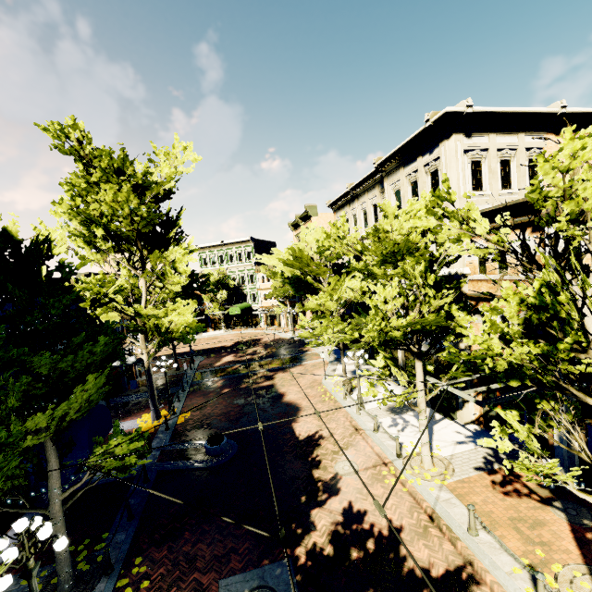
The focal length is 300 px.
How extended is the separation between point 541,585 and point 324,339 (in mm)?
13866

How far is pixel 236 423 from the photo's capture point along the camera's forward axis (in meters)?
17.2

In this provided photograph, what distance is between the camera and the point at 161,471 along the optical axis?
13.3 metres

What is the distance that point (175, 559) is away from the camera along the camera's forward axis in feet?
29.7

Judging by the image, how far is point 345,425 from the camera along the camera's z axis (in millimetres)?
15656

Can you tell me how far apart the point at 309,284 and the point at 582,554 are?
15327 millimetres

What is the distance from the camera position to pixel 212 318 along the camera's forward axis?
48875mm

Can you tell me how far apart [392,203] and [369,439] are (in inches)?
526

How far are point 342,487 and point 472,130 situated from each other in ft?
52.2

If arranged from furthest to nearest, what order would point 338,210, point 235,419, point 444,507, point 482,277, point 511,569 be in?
point 338,210 → point 235,419 → point 482,277 → point 444,507 → point 511,569

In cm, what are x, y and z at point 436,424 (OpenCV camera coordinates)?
(688, 629, 1453)

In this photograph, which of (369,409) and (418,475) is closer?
(418,475)

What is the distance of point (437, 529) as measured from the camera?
9070 millimetres

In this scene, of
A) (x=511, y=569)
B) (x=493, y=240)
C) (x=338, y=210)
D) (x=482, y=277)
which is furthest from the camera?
(x=338, y=210)

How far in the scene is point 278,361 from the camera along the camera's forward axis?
93.4ft

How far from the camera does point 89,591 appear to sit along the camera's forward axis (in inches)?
323

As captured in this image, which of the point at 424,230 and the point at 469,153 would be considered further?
the point at 469,153

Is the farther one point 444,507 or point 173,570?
point 444,507

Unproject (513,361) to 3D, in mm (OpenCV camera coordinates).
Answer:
(4444, 1330, 6039)

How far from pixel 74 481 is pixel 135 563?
21.3 ft

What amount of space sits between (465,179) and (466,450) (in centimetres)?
1176

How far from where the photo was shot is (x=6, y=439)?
448 centimetres

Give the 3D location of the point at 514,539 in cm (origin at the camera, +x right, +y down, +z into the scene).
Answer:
(618, 688, 836)
